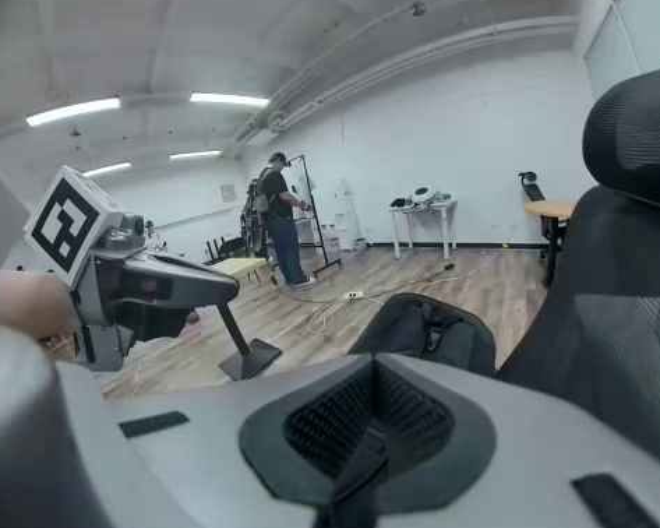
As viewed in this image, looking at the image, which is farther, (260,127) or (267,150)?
(267,150)

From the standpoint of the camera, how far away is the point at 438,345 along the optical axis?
0.397 metres

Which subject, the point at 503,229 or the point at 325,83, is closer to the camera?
the point at 503,229

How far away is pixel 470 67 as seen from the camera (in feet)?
5.505

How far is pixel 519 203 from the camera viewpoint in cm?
194.1

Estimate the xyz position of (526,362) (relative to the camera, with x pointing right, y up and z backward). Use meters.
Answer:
(0.340, -0.187, -0.253)

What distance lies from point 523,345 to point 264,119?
5.416 m

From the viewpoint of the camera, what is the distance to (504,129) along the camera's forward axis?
1736 mm

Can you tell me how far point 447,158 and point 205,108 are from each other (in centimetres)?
484.7

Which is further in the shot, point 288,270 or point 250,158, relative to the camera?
point 250,158

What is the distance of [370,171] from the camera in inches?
136.48

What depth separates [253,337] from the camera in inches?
77.00

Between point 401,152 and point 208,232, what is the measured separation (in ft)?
19.124

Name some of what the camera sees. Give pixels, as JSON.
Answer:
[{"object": "black strap", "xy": [338, 516]}]

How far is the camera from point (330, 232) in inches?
177.98

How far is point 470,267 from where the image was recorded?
6.952 ft

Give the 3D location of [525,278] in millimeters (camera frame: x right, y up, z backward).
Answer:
(1924, -179, -1526)

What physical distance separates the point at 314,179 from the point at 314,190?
25.9 centimetres
